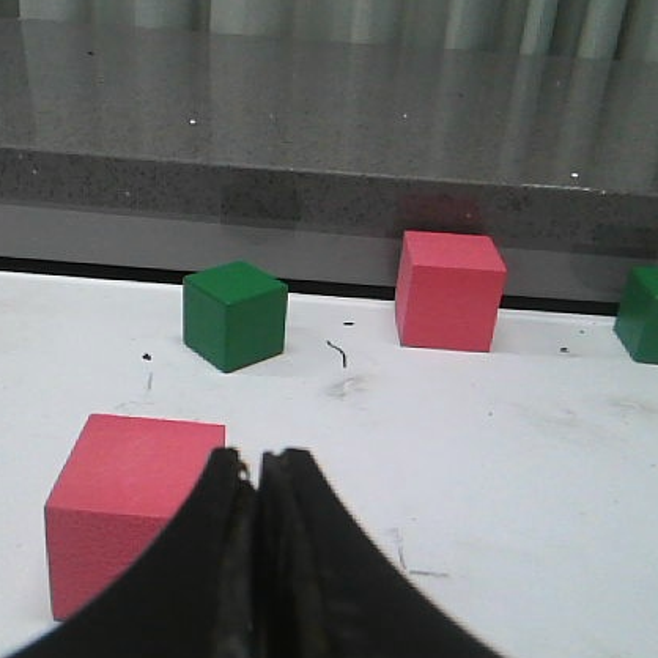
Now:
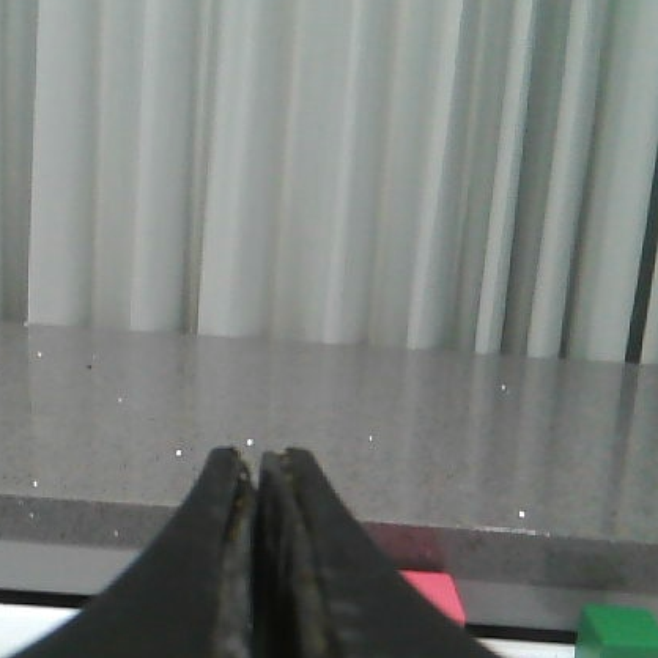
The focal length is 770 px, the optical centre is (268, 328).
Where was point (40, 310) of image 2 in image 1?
[33, 9]
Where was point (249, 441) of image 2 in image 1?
[270, 115]
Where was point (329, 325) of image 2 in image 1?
[358, 27]
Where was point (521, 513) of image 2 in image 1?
[574, 174]
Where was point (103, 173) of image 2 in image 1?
out of view
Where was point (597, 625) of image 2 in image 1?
[646, 282]
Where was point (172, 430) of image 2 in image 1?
[184, 105]
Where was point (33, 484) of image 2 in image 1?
[34, 140]
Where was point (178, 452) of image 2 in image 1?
[192, 121]
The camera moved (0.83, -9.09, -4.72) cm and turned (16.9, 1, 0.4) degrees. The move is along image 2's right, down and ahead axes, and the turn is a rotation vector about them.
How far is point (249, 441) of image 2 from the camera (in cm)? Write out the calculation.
Same point in image 1: (270, 115)
Lens distortion: small
Corrected for the turn = (270, 115) rotated by (-16.9, -1, -0.4) degrees = (256, 347)
Parallax in y = 347 - 441 = -94 px
Pixels from centre = 347 - 328 = 19 px
Depth = (focal length * move down - pixels from centre * move ahead) / parallax = (770 * (-9.09) - 19 * (-4.72)) / (-94) = (-6999.3 - (-89.68)) / (-94) = -6909.62 / (-94) = 73.5 cm
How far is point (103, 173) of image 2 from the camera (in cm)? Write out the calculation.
Same point in image 1: out of view, so can't triangulate
Depth by eye ≈ 121.5 cm
